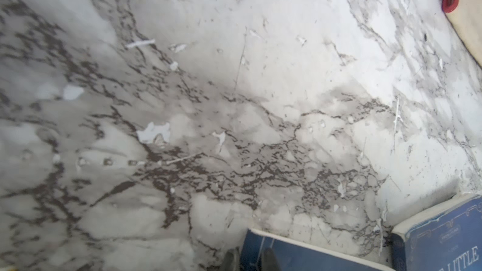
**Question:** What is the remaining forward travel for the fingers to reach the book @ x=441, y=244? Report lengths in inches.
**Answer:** 2.2 in

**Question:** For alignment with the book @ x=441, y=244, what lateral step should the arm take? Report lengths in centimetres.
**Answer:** 16.6 cm to the right

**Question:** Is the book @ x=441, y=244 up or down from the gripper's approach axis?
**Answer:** down

